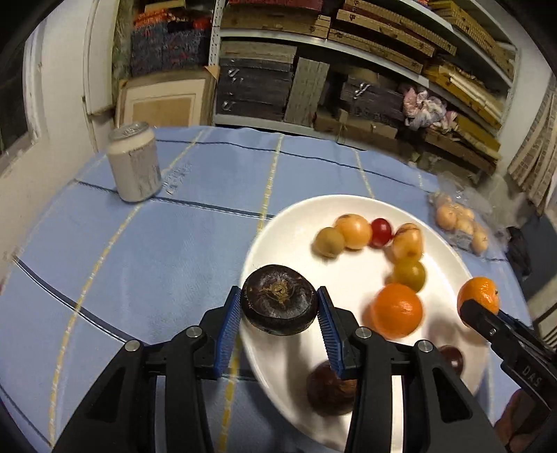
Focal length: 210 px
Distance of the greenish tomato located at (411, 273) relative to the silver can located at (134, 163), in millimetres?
Just about 306 millimetres.

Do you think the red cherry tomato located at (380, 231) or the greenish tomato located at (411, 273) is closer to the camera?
Closer: the greenish tomato

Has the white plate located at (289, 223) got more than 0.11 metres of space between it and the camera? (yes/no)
yes

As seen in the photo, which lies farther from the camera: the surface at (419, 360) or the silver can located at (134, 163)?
The silver can located at (134, 163), it's more distant.

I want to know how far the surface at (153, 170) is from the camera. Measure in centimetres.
21.9 centimetres.

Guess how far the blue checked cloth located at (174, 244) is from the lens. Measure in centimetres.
Somewhere near 19.6 centimetres.

